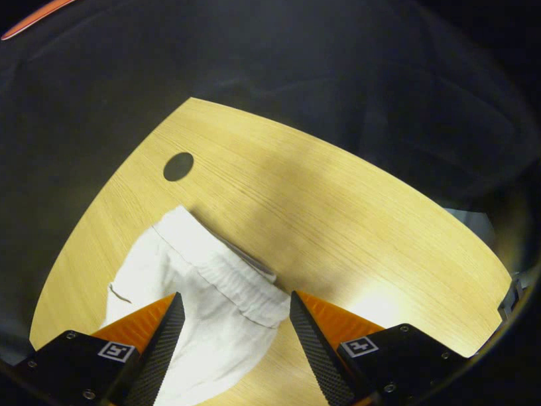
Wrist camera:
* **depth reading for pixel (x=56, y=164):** 18.4 cm.
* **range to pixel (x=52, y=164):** 17.8 cm.
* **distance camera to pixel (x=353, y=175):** 22.3 cm.
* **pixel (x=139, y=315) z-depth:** 8.8 cm.
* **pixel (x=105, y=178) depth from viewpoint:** 28.5 cm.
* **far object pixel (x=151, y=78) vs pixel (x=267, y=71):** Pixel (x=267, y=71).
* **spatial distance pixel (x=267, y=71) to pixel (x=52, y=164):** 44.2 cm.
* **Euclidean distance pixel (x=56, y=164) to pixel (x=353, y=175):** 40.5 cm.
